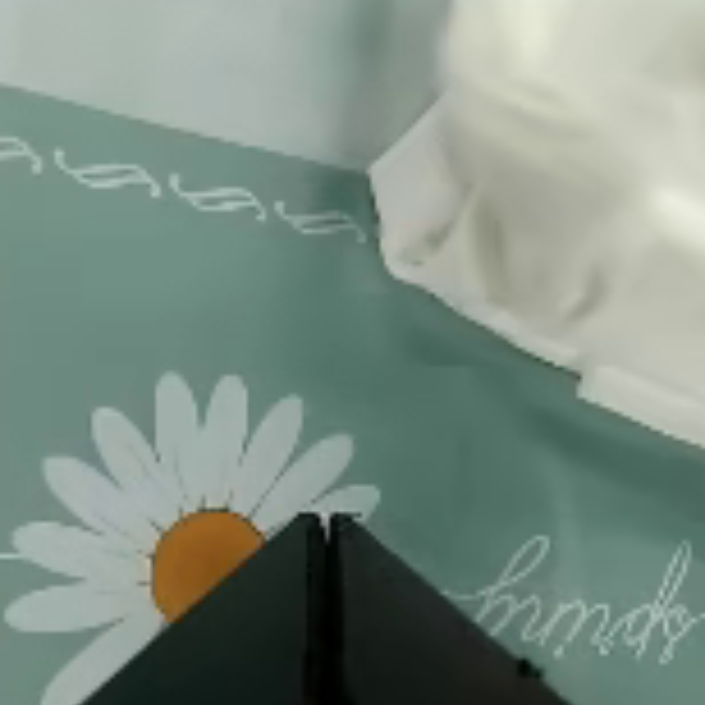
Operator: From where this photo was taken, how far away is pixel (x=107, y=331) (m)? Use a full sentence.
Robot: The distance from the camera to pixel (x=107, y=331) comes out to 0.32 m.
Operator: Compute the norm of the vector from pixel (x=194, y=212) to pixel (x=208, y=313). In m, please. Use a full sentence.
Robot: The actual distance between pixel (x=194, y=212) and pixel (x=208, y=313) is close to 0.03 m.
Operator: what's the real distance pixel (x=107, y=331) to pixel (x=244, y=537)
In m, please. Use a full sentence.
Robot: As the crow flies, pixel (x=107, y=331) to pixel (x=244, y=537) is 0.08 m.
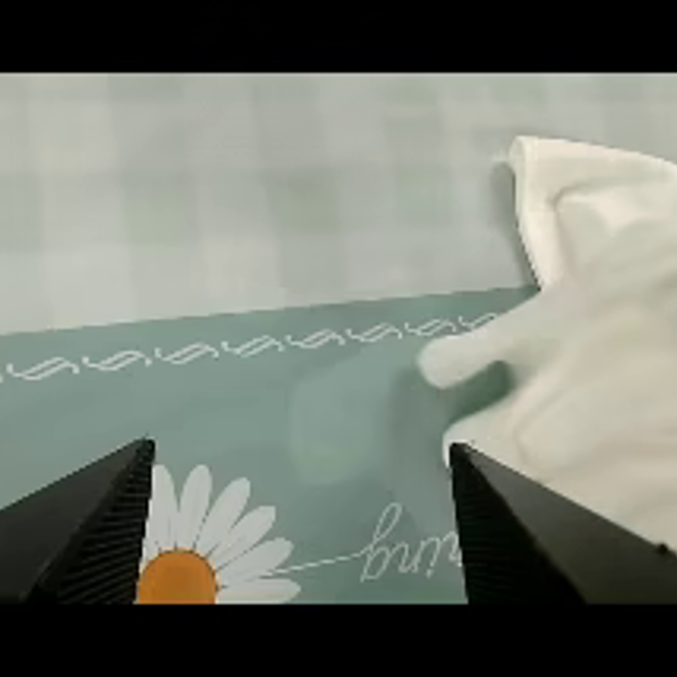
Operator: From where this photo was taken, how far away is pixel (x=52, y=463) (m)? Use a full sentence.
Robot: The distance from the camera to pixel (x=52, y=463) comes out to 0.35 m.
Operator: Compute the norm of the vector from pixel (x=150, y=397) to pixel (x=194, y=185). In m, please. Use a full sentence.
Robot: The actual distance between pixel (x=150, y=397) and pixel (x=194, y=185) is close to 0.12 m.
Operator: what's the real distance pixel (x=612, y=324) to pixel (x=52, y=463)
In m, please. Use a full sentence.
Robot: As the crow flies, pixel (x=612, y=324) to pixel (x=52, y=463) is 0.34 m.
